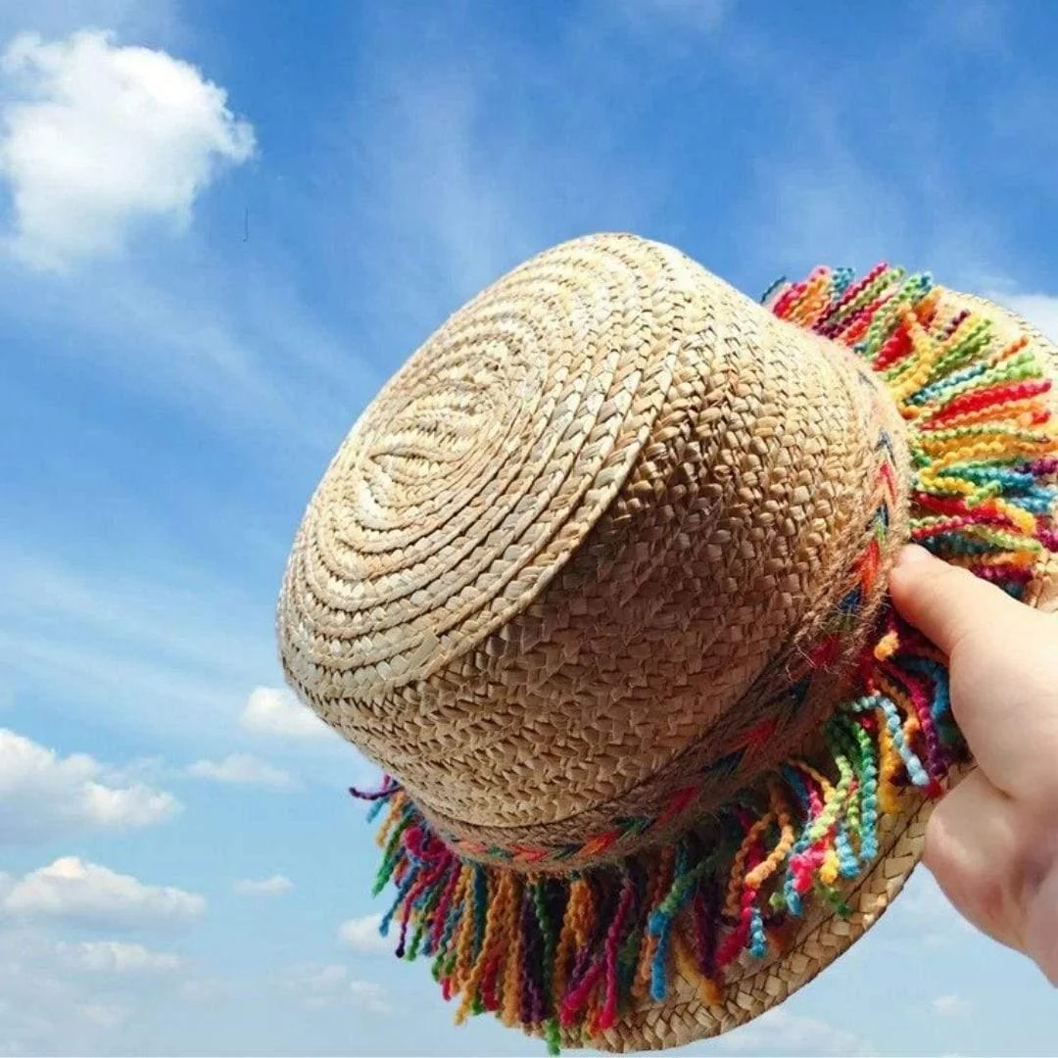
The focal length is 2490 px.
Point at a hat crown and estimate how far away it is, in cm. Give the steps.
Location: (584, 541)
Endpoints: (368, 752), (808, 333)
Span in the image = sqrt((808 - 368)**2 + (752 - 333)**2) = 608 px
Actual span ~ 17.5 cm
Depth = focal length * actual span / span in the image = 2490 * 17.5 / 608 = 71.7 cm
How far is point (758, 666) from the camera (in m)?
0.714
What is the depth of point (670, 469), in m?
0.683
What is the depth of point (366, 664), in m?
0.731
